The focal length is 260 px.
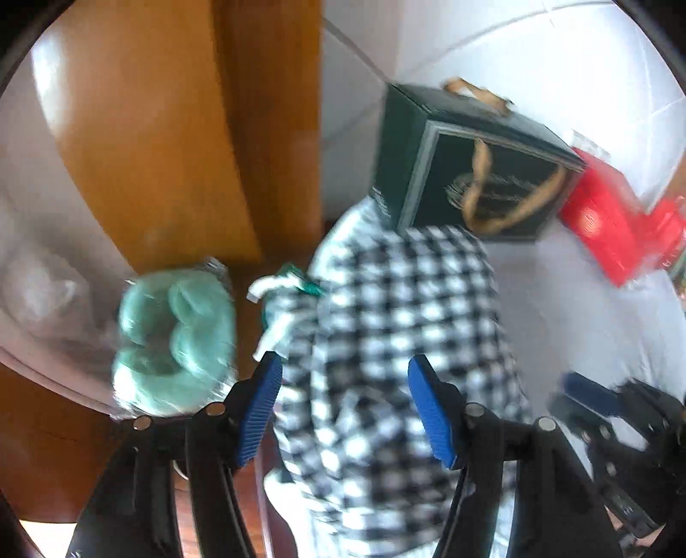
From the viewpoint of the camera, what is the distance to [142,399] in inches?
11.47

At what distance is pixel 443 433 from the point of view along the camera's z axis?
2.57 inches

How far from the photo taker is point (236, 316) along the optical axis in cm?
43.2

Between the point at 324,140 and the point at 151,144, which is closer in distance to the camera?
the point at 151,144

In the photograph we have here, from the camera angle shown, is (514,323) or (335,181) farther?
(335,181)

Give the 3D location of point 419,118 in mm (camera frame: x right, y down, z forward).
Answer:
(64, -138, 180)

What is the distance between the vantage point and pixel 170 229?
1.237 feet

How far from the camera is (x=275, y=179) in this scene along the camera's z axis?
36.4 centimetres

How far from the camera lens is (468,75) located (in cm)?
31.8

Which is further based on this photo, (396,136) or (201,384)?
(201,384)

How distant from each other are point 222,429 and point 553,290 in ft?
1.37

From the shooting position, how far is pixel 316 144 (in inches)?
12.82

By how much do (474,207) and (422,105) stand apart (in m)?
0.13

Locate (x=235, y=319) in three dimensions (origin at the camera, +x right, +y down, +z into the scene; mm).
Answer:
(-181, 58, 417)

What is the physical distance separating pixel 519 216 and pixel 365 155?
0.967 ft

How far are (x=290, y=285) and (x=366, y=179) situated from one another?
353 mm

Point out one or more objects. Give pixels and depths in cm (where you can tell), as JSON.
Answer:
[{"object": "white bed", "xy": [592, 326]}, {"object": "wooden panel", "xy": [180, 129], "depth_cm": 24.2}, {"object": "black-and-white checked shirt", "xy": [399, 335]}]

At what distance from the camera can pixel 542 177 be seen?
21.9cm
